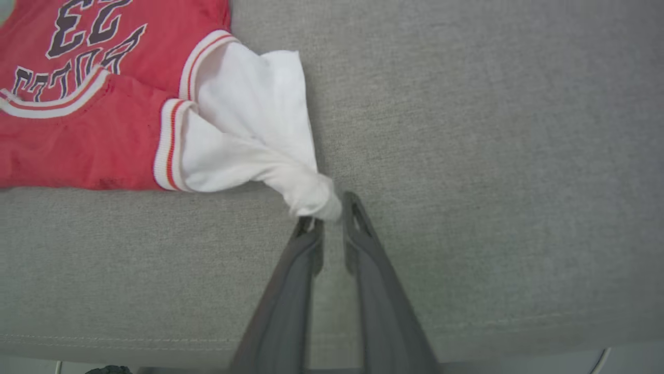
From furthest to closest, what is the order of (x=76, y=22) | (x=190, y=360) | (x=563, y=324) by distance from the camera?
1. (x=76, y=22)
2. (x=190, y=360)
3. (x=563, y=324)

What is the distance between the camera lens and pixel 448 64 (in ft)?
0.464

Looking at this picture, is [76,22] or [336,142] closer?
[336,142]

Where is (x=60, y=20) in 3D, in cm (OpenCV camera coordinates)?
(-21.6, -13.1, 18.7)

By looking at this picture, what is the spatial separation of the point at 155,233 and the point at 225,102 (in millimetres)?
90

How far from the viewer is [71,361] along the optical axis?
15.3 centimetres

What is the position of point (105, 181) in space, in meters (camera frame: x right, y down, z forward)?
(-0.139, -0.002, 0.152)

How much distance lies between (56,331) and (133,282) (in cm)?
7.1

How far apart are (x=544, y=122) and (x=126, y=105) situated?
0.238 meters

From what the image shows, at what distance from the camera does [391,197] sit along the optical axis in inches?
5.21

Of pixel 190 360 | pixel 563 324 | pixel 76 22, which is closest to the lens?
pixel 563 324

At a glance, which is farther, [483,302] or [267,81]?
[267,81]

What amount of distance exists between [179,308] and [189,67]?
0.144 meters

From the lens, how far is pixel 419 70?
144mm

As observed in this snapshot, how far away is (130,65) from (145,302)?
152mm

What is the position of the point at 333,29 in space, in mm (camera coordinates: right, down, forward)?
(2, -97, 159)

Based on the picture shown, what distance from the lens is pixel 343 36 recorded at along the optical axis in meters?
0.156

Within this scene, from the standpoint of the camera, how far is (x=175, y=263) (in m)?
0.148

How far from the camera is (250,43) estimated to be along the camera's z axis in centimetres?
16.7

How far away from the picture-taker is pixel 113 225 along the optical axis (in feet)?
0.519

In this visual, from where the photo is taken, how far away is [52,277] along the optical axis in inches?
6.35
